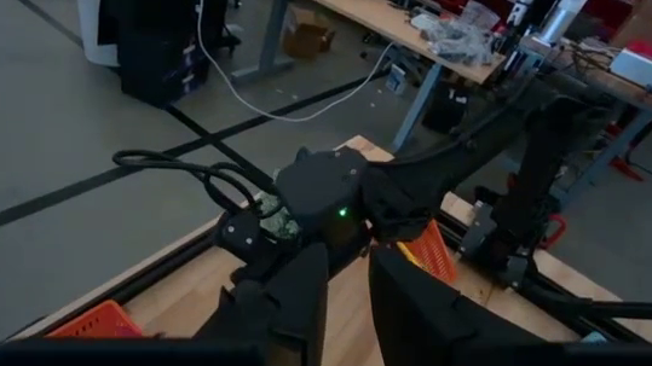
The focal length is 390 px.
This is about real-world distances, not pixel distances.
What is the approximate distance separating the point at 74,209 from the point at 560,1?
7.952 feet

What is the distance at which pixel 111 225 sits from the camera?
1537 mm

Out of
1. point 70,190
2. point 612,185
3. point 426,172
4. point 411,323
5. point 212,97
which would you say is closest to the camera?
point 411,323

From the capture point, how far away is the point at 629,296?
2.281 metres

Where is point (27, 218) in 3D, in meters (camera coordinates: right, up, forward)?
(-1.130, -0.132, 1.439)

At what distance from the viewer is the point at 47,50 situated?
240.8cm

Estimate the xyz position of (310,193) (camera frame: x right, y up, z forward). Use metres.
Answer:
(-0.013, -0.009, 0.319)

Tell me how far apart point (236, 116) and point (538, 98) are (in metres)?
2.294

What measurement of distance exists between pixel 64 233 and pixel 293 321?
5.567 ft

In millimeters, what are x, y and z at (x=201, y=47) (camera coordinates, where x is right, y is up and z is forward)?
(-792, 859, 2501)

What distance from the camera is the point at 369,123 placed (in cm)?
303.8

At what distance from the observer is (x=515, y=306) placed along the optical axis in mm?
698

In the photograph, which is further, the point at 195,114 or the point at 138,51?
the point at 195,114

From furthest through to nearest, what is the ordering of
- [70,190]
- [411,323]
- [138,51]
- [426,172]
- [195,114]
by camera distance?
[195,114] → [138,51] → [70,190] → [426,172] → [411,323]

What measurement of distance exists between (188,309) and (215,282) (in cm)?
5.7

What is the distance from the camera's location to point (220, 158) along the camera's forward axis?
7.032 feet

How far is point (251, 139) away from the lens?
2385mm

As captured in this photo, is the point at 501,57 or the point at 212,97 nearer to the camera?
the point at 501,57

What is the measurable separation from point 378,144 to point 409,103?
0.956 metres

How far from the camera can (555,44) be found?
80.70 inches

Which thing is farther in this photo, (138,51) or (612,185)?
(612,185)

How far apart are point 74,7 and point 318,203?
3.538m

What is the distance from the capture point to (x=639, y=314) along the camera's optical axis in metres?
0.628
